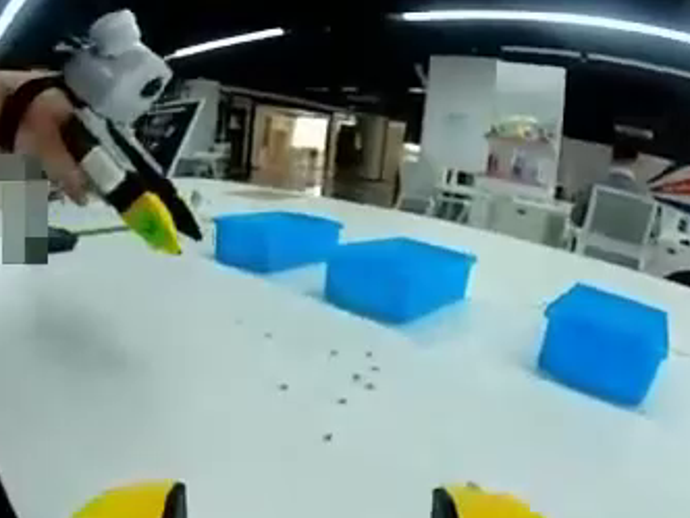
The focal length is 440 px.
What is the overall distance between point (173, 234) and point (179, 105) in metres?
0.648

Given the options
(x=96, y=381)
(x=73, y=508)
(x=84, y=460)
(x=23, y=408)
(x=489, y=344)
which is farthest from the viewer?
(x=489, y=344)

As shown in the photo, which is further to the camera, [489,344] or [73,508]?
[489,344]

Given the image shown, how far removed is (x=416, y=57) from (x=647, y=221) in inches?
122.82

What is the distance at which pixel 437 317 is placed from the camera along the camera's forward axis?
1.539 ft

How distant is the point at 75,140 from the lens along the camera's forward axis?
0.272m

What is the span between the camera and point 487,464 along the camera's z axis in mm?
230

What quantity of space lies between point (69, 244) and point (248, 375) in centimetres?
42.1

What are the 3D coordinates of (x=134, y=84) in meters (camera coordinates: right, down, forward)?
(-0.159, -0.137, 0.289)

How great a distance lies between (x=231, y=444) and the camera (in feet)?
0.740

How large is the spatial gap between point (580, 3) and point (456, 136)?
2057 millimetres

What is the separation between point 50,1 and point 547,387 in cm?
513.6

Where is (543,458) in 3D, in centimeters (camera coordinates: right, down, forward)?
(12.8, 12.3, 23.6)

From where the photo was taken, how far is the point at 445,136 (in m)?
4.541

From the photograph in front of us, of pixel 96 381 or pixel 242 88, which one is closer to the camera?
pixel 96 381

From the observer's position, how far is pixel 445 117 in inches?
177.72

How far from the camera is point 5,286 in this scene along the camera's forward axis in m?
0.392

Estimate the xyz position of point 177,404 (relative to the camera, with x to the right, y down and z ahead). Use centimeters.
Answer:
(-10.6, 9.2, 25.3)

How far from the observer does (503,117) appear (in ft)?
13.167

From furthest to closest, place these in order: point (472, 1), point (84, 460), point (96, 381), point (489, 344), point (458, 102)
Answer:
point (458, 102) → point (472, 1) → point (489, 344) → point (96, 381) → point (84, 460)

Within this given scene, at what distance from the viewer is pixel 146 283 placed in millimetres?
460

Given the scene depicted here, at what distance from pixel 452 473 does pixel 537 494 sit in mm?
53
